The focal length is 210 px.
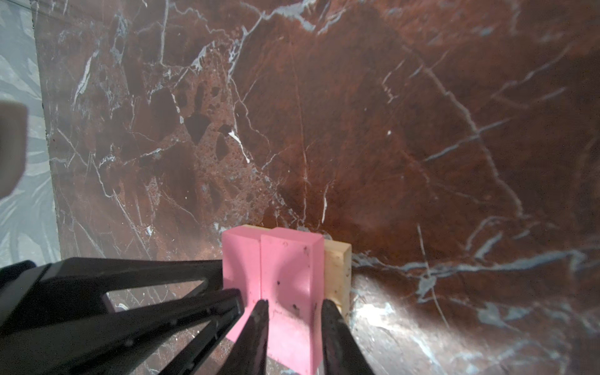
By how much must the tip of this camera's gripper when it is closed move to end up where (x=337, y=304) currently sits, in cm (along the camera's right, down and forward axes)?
(2.3, 0.2, 0.8)

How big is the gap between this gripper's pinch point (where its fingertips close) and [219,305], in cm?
3.4

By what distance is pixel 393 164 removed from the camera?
0.10m

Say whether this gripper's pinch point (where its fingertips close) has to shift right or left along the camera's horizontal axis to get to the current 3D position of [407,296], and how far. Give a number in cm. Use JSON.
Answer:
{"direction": "right", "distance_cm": 5.5}

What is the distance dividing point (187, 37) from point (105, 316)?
17.9cm

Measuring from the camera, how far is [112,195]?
26.7cm

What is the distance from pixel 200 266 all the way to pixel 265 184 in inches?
2.35

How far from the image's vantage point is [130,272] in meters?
0.11

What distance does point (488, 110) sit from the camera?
0.262ft

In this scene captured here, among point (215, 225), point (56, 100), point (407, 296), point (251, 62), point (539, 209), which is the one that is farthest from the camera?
point (56, 100)

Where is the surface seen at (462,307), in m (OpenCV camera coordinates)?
(0.072, 0.047, 0.089)

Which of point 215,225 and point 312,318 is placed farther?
point 215,225

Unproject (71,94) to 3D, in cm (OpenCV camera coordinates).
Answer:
(-32.7, -13.1, 31.3)

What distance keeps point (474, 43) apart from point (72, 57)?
450mm

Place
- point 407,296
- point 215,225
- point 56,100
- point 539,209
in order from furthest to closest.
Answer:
point 56,100
point 215,225
point 407,296
point 539,209

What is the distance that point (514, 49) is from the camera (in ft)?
0.25

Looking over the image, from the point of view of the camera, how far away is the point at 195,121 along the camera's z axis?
0.17m

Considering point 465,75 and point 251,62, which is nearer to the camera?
point 465,75

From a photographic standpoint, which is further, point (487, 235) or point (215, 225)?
point (215, 225)

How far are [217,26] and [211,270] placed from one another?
154 millimetres

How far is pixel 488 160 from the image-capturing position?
8.1 centimetres

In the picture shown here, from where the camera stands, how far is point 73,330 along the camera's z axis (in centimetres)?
7.2

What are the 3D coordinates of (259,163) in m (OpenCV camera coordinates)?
(-0.021, -0.016, 0.139)

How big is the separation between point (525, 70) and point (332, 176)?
0.260ft

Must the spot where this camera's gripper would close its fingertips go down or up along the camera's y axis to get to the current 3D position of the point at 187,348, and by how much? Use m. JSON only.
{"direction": "down", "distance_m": 0.021}

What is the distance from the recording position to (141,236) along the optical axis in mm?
234

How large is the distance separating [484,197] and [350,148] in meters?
0.06
